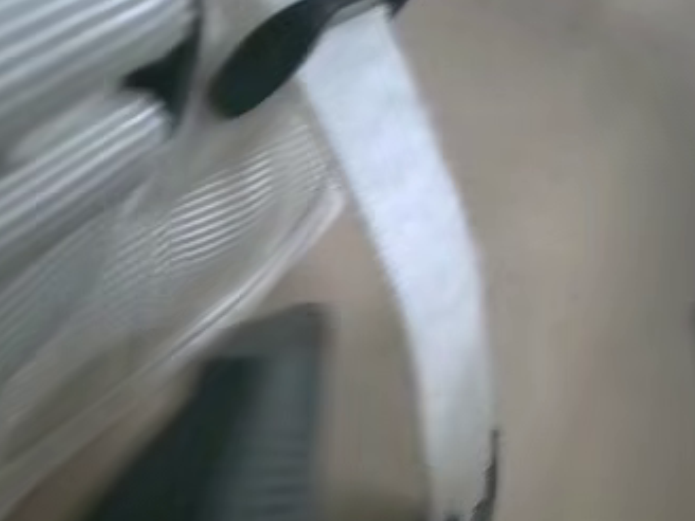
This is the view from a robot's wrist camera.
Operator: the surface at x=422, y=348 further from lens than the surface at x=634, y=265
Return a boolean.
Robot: false
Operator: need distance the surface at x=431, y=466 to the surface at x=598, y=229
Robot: About 10.8 cm, straight-line.
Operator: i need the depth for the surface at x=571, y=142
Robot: Somewhere near 20.3 cm.
